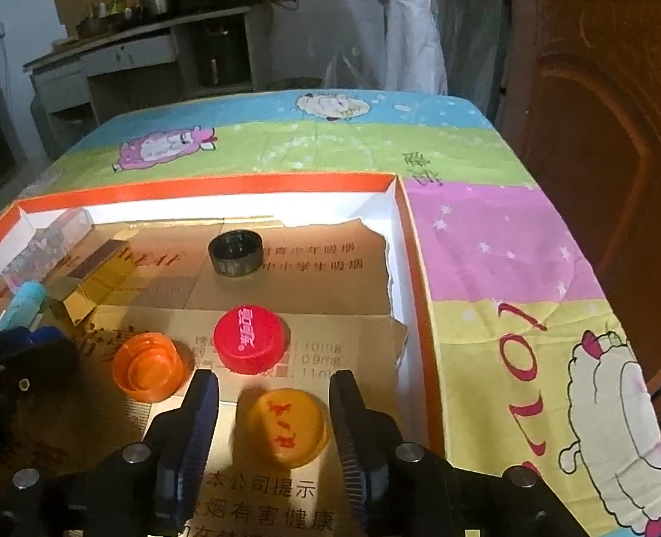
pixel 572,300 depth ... 7.6 in.
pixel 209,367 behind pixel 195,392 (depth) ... 2.1 in.
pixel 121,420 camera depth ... 5.3 in.
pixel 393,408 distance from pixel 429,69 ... 53.2 in.
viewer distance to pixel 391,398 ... 5.8 in.
